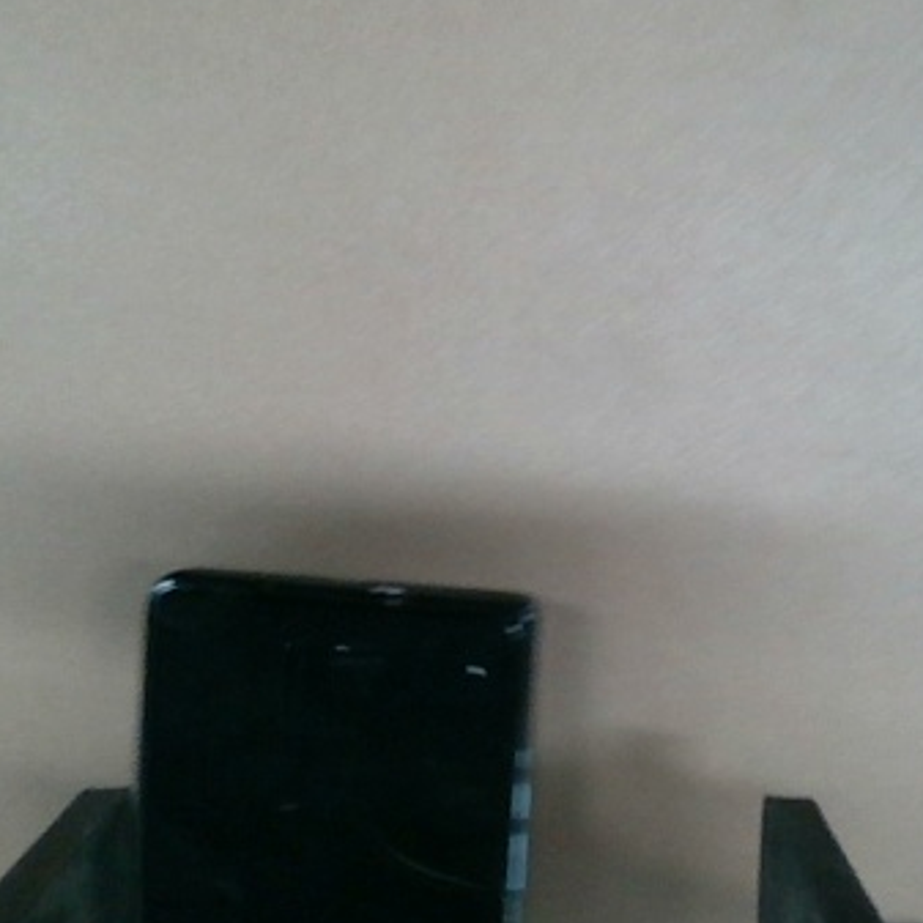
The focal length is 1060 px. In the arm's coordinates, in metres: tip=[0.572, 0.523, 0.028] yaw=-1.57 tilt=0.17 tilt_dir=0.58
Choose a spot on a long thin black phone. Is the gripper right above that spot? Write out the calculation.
Long thin black phone: pixel (330, 825)
Spot straight below the gripper: (467, 795)
Gap right in the image ≈ -0.023 m
Gap up in the image ≈ -0.006 m
Image right, in the arm's axes = (cos(yaw), sin(yaw)) = (cos(-1.57), sin(-1.57)) = (0.001, -1.000)
Image up, in the arm's axes = (-sin(yaw), cos(yaw)) = (1.000, 0.001)
Move = gap right × image right + gap up × image up = -0.023 × (0.001, -1.000) + (-0.006) × (1.000, 0.001) = (-0.006, 0.023) m
Goal = tip + move = (0.572, 0.523) + (-0.006, 0.023) = (0.566, 0.546) m
Length of the move = √((-0.006)² + 0.023²) = 0.024 m
Lined up (within 0.02 m)? 0.024 ≥ 0.02, so no
